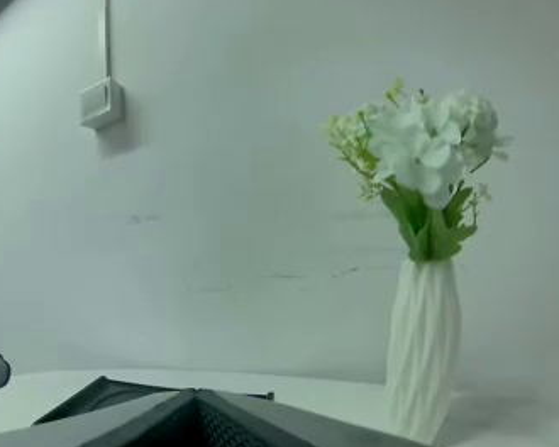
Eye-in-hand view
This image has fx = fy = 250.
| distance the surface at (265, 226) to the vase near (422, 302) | 10.9 inches |
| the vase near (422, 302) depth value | 9.1 inches |
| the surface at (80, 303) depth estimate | 18.3 inches |
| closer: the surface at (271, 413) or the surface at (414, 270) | The surface at (271, 413) |
